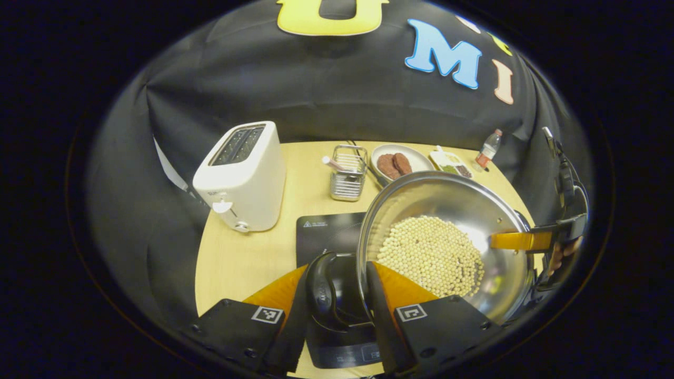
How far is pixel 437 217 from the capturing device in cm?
23.2

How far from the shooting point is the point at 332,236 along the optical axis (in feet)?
0.943

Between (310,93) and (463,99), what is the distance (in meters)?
0.593

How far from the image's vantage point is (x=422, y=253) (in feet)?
0.621

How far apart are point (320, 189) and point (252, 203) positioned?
0.202 m

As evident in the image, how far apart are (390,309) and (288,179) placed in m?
0.426

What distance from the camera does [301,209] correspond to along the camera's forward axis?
1.256 feet

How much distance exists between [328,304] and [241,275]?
10.09 inches

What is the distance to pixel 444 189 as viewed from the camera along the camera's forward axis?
8.71 inches

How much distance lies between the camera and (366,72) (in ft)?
1.228

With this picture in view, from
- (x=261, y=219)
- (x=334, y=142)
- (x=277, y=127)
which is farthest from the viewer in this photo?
(x=334, y=142)

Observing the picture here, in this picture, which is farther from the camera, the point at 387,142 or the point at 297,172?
the point at 387,142

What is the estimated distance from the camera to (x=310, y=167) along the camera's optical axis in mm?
482

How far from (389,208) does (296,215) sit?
233 millimetres

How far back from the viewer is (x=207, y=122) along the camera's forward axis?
1.345 feet

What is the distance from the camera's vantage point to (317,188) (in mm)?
429

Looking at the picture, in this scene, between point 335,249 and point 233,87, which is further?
point 233,87

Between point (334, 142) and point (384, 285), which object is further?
point (334, 142)

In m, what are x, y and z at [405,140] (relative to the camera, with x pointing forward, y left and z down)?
(0.604, -0.272, -0.232)

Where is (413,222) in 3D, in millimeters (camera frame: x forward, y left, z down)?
(224, -111, 51)

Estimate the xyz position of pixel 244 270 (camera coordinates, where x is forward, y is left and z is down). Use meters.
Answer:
(0.262, 0.183, 0.178)

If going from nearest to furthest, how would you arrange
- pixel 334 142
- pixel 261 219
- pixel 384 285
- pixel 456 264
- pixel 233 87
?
pixel 384 285, pixel 456 264, pixel 261 219, pixel 233 87, pixel 334 142

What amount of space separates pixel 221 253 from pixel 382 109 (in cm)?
65.0
